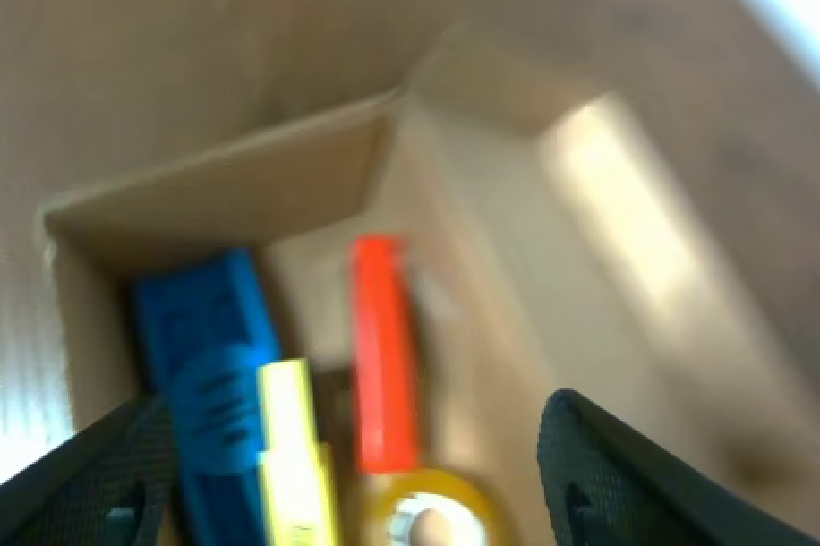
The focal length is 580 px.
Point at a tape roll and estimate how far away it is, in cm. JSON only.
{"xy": [425, 491], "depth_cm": 24.9}
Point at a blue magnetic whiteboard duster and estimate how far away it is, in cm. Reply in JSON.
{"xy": [206, 335], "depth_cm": 26.3}
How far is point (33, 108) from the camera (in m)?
0.326
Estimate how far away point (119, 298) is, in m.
0.267
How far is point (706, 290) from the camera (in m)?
0.285
